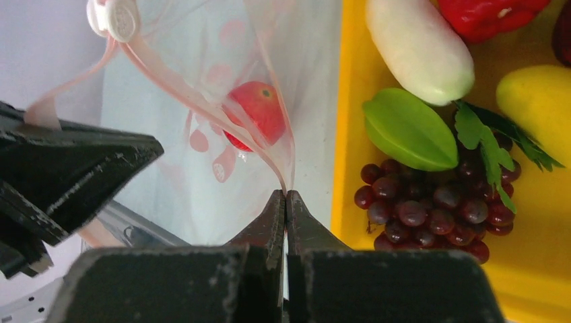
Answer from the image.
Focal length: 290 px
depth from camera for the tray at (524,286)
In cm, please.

23.4

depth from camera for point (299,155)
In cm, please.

36.4

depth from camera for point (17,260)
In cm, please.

14.1

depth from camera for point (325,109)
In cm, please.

34.1

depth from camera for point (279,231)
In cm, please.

9.1

